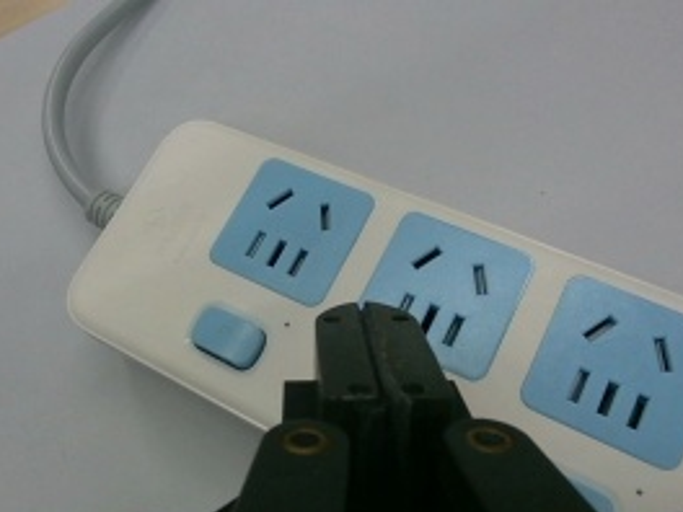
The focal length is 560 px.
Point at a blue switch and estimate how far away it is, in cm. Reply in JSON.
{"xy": [228, 337], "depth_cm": 13.7}
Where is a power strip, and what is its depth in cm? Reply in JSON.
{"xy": [252, 239], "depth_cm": 14.7}
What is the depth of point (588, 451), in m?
0.118
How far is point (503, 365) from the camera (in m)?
0.126
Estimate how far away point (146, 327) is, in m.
0.144
